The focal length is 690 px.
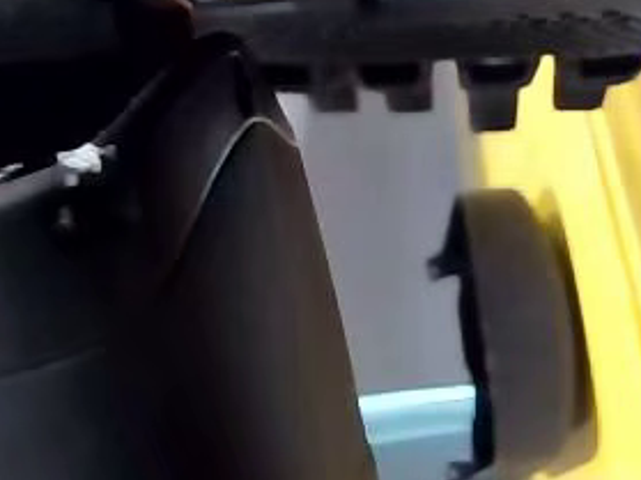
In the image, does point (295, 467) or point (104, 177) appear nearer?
point (104, 177)

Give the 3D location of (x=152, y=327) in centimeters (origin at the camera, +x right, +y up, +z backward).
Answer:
(-1.5, -0.8, -6.5)

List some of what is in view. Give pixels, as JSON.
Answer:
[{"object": "housing", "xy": [515, 334]}]

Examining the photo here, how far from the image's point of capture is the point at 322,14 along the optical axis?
72mm

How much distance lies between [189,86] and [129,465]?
0.04m

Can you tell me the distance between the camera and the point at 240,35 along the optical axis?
0.250 ft

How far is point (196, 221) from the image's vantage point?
0.07 meters

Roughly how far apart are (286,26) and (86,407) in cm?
4.2

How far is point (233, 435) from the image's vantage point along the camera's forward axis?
0.07 meters

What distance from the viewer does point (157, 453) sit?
68 millimetres

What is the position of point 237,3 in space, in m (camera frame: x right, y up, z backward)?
(-0.008, 0.024, -0.070)

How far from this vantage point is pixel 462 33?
76 millimetres

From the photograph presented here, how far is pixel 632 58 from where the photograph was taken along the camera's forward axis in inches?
3.56

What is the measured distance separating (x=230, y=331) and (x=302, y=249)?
0.02 m

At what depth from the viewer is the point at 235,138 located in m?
0.08

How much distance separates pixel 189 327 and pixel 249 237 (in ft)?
0.04

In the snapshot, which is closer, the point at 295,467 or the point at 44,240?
the point at 44,240
